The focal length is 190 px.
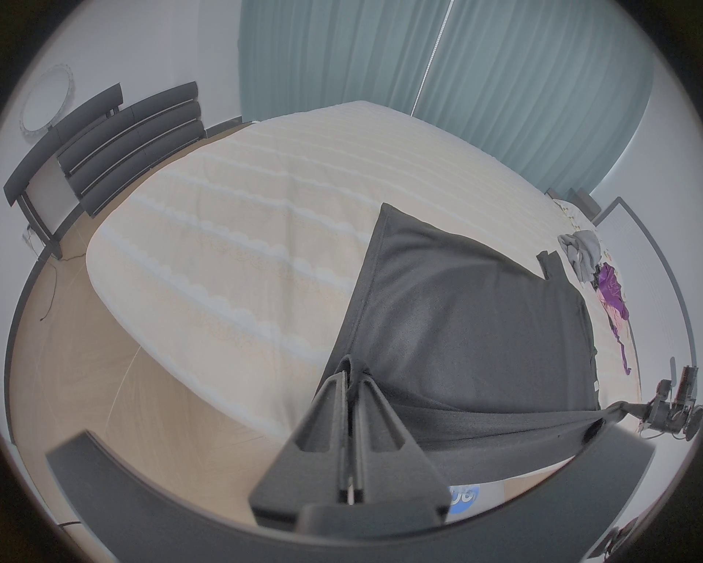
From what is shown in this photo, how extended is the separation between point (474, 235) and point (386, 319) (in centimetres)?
25.6

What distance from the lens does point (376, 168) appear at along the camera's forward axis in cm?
35.2

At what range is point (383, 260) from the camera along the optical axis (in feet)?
0.720

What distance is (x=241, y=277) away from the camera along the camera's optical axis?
17.7 cm

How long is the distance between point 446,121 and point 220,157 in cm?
151.5

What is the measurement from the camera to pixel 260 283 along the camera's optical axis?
0.583 feet

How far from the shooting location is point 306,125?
44.7cm

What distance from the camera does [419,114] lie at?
1.064 meters

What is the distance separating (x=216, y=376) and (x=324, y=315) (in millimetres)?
114

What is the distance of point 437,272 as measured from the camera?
0.738 feet

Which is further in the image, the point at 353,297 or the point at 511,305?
the point at 511,305

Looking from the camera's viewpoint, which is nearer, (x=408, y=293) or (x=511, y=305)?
(x=408, y=293)

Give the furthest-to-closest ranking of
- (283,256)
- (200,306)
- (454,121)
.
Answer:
(454,121), (283,256), (200,306)

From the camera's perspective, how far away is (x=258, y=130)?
38.1 cm

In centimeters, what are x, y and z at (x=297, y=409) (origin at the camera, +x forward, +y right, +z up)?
(13.3, -4.3, -10.4)

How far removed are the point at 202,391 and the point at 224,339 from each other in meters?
0.055

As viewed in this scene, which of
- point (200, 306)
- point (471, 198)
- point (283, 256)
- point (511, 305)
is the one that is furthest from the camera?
point (471, 198)

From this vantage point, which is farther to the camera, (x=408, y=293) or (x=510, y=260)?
(x=510, y=260)

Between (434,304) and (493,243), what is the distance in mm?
226

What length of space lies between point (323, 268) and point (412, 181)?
0.288m

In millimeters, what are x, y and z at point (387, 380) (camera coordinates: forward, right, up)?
(151, 31, -85)

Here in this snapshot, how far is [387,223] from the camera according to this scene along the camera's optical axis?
24.6cm

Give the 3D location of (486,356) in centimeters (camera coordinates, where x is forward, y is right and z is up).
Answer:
(18.0, 15.4, -8.5)
